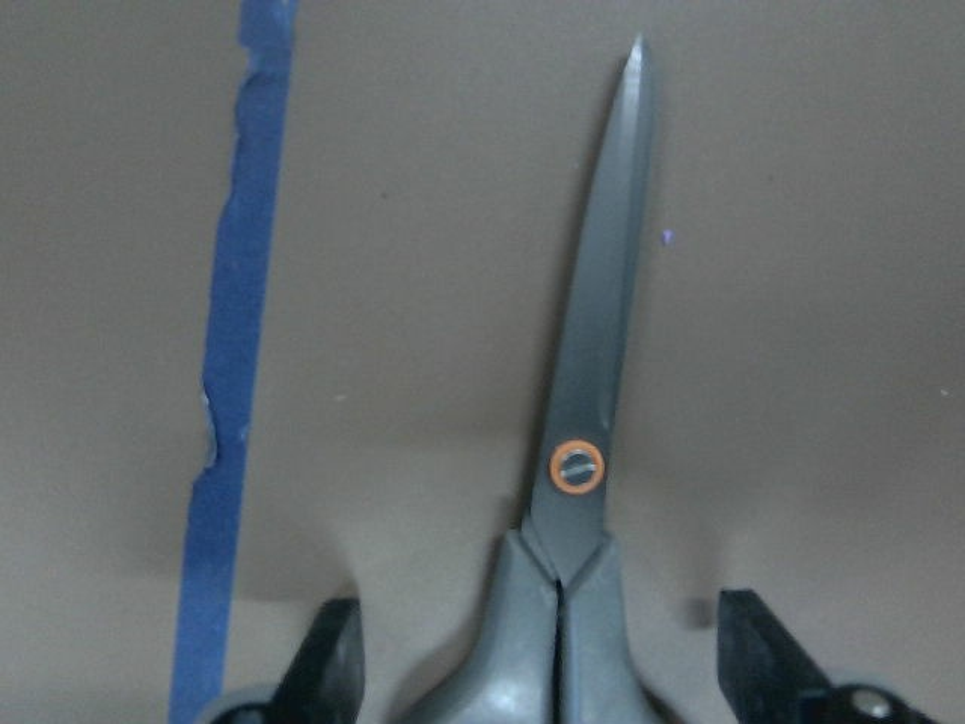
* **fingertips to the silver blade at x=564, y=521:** 3.5 cm.
